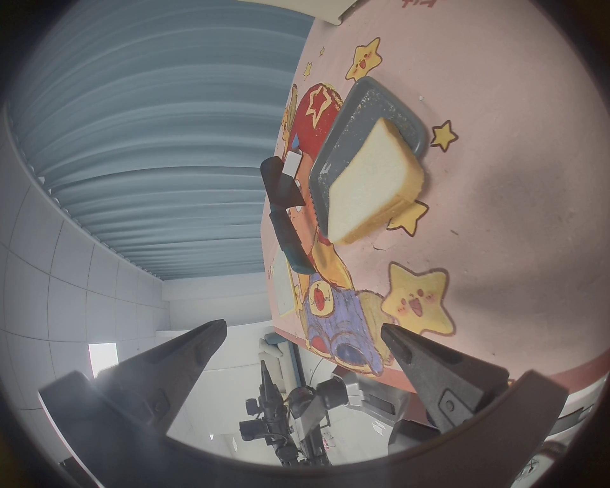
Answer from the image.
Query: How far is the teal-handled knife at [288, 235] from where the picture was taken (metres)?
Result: 0.231 m from the camera.
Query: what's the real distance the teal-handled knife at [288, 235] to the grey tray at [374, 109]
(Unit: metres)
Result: They're about 0.181 m apart.
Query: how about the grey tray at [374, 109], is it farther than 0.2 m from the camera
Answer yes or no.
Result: No.
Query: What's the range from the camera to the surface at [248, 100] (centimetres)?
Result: About 67.8 cm from the camera.
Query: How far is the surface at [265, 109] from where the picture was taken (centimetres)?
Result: Depth: 75.0 cm.
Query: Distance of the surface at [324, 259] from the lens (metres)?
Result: I'd estimate 0.237 m.
